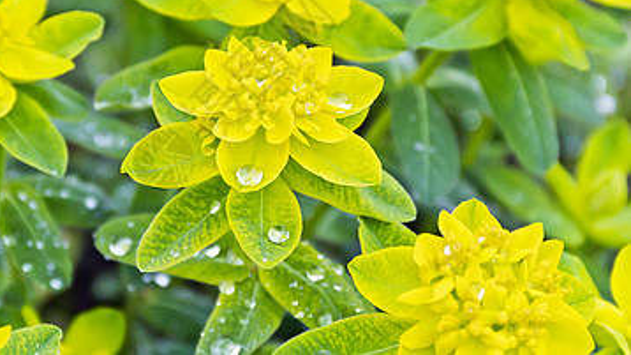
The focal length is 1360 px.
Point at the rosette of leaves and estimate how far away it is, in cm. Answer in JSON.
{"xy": [259, 151], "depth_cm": 28.6}
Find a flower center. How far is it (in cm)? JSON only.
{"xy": [270, 82], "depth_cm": 28.1}
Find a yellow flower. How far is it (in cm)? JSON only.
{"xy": [275, 110], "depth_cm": 28.0}
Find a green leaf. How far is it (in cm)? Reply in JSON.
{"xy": [193, 267], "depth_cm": 30.7}
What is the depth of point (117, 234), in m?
0.32
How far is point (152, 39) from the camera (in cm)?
40.1
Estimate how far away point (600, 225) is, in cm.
35.8
